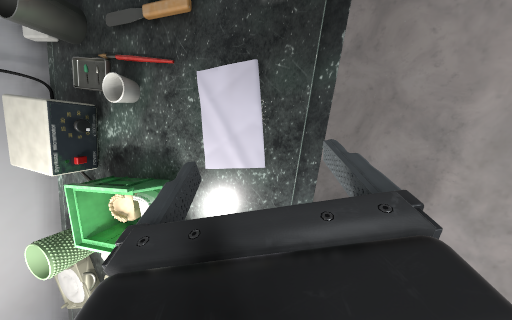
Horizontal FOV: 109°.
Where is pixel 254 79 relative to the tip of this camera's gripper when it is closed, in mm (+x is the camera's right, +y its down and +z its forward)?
(-6, -123, 118)

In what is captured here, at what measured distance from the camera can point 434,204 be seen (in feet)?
2.916

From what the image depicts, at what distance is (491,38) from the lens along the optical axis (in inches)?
29.58

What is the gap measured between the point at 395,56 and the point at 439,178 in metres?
0.602

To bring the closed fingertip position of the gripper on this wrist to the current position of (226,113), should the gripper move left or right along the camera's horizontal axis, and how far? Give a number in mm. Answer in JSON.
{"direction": "left", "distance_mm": 52}

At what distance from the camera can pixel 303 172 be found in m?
0.292

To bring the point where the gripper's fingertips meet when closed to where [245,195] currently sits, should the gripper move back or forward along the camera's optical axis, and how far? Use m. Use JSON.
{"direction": "forward", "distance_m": 0.156}

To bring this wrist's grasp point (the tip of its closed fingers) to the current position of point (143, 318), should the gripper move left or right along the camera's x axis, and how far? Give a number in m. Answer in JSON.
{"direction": "left", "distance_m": 0.032}

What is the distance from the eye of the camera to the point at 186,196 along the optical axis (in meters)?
0.135

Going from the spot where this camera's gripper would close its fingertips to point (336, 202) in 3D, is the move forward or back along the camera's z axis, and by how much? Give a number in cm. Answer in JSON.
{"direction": "back", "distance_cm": 9.1}

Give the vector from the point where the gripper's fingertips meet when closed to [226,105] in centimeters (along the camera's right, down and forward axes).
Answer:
(-5.2, -9.0, 13.9)

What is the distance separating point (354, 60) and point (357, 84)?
4.47 inches

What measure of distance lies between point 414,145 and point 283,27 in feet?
3.100

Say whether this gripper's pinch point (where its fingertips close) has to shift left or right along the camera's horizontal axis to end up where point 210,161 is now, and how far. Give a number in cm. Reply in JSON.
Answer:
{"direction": "left", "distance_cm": 8.2}

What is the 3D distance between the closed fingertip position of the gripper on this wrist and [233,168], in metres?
0.161

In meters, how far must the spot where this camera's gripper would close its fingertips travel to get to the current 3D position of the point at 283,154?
0.134

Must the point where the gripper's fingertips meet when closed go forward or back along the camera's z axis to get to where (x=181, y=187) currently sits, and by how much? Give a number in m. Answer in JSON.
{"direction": "back", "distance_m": 0.034}

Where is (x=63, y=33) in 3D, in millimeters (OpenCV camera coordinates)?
(-353, -232, 340)

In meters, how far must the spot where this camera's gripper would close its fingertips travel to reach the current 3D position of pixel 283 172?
0.139

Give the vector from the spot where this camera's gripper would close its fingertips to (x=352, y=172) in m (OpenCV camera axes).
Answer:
(0.054, 0.007, -0.053)
